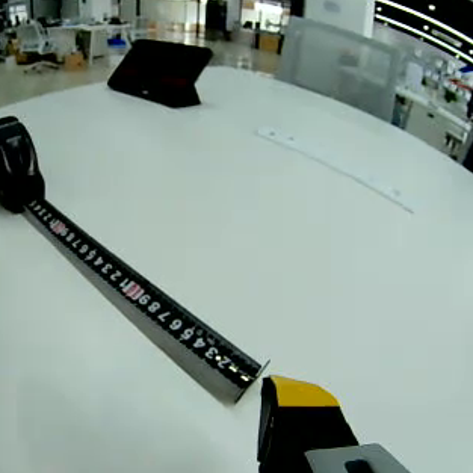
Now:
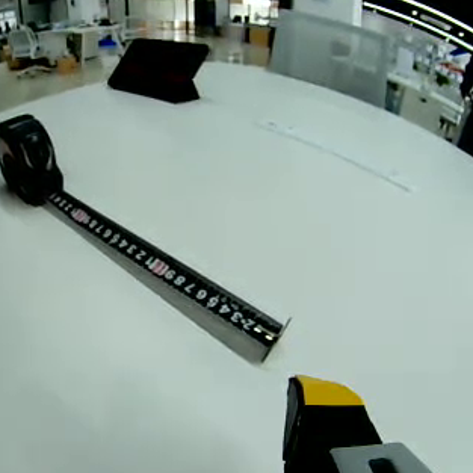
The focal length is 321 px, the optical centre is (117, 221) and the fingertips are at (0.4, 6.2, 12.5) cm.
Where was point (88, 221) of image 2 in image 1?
[65, 233]
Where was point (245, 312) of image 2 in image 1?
[221, 347]
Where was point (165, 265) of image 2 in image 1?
[140, 288]
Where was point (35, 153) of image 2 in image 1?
[15, 158]
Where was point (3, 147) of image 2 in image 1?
out of view
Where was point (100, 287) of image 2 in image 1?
[73, 304]
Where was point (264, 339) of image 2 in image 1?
[238, 379]
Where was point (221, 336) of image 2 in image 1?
[193, 372]
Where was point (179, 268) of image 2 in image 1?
[154, 293]
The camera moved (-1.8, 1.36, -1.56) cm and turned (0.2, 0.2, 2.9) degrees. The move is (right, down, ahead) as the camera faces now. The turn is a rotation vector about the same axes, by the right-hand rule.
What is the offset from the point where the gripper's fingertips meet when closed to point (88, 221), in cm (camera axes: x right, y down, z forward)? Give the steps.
Same point in image 1: (65, 233)
Lens distortion: small
Corrected for the turn = (65, 233) rotated by (-0.2, -0.2, -2.9) degrees = (65, 237)
Shift in x = 65 - 88 = -23 px
Pixels from centre = 65 - 117 = -52 px
Depth = (focal length × move right - pixels from centre × move ahead) / shift = (321 × (-1.8) - (-52) × (-1.56)) / (-23) = (-577.8 - 81.12) / (-23) = -658.92 / (-23) = 28.6 cm
Right of the camera = (x - centre x) × depth / focal length = (88 - 117) × 28.6 / 321 = -2.6 cm
Down from the camera = (y - centre y) × depth / focal length = (221 - 221) × 28.6 / 321 = 0.0 cm
From the fingertips = (right, down, depth) - fingertips = (-2.6, 0.0, 28.6) - (0.4, 6.2, 12.5) = (-3.0, -6.2, 16.1) cm
Between the fingers? no
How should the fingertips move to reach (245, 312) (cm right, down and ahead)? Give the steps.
Same point in image 1: (221, 347)
Lens distortion: too large to triangulate
Depth by eye ≈ 19.1 cm
Right of the camera ≈ 8.3 cm
Down from the camera ≈ 5.9 cm
From the fingertips = (right, down, depth) - fingertips = (8.3, 5.9, 19.1) - (0.4, 6.2, 12.5) = (7.9, -0.3, 6.6) cm
Between the fingers? no
